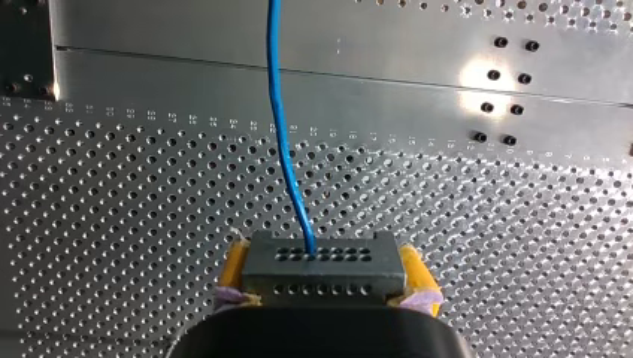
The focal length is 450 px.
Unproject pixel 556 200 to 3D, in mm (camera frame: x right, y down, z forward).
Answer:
(249, 9, 474)

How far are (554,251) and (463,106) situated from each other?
0.637 ft

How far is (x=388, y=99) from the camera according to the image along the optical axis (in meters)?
0.44

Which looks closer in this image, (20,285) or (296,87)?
(296,87)

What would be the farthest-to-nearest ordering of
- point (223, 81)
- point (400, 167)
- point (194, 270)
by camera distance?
point (194, 270) → point (400, 167) → point (223, 81)

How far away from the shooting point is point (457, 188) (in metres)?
0.47

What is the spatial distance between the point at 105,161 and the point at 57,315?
0.20 meters

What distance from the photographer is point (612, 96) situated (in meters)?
0.44

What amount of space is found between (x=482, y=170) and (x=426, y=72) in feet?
0.39

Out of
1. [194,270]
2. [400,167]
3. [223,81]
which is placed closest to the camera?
[223,81]

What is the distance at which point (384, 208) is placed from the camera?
474 millimetres

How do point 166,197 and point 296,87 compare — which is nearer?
point 296,87

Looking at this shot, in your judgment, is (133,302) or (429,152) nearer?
(429,152)

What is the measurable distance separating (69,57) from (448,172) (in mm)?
385

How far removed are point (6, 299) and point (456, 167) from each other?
1.682 feet

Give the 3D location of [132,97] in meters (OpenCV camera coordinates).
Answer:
(-0.180, -0.091, 0.436)

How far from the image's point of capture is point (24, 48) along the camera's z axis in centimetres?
41.7

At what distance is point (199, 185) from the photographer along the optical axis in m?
0.46

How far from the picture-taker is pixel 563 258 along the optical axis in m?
0.49

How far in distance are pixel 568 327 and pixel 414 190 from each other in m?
0.25

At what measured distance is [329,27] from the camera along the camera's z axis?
41.8 centimetres

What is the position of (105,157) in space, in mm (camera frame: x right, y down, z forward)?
(-214, -34, 454)

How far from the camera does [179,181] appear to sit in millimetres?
462
